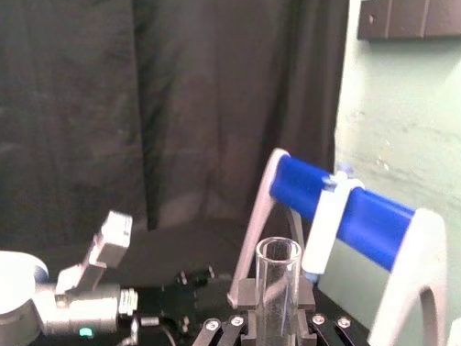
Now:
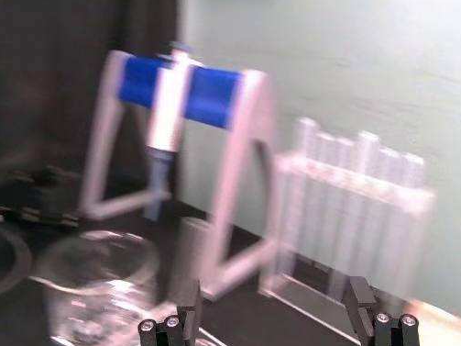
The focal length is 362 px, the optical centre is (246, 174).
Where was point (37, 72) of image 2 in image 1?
[203, 146]
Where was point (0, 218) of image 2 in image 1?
[163, 320]
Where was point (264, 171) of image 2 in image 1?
[428, 312]
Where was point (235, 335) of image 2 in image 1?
out of view
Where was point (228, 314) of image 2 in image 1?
out of view
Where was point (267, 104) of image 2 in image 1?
[439, 247]
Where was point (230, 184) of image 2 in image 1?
[387, 335]
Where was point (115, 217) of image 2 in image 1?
hidden
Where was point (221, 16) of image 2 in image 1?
[381, 91]
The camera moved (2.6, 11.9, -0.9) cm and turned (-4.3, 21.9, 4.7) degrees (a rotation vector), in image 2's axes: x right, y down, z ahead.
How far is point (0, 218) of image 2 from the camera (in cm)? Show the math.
In image 1: (163, 320)
Lens distortion: small
Without the rotation = (163, 320) rotated by (4.3, -21.9, -4.7) degrees = (14, 325)
Disparity in y = 325 - 218 = 107 px
Pixels from centre = 325 - 174 = 151 px
Depth = (focal length * move down - pixels from centre * move ahead) / disparity = (362 * 11.9 - 151 * (-0.9)) / 107 = (4307.8 - (-135.9)) / 107 = 4443.7 / 107 = 41.5 cm
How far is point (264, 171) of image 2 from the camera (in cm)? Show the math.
In image 1: (428, 312)
Lens distortion: small
Without the rotation = (428, 312) rotated by (4.3, -21.9, -4.7) degrees = (282, 261)
Disparity in y = 261 - 171 = 90 px
Pixels from centre = 261 - 174 = 87 px
Depth = (focal length * move down - pixels from centre * move ahead) / disparity = (362 * 11.9 - 87 * (-0.9)) / 90 = (4307.8 - (-78.3)) / 90 = 4386.1 / 90 = 48.7 cm
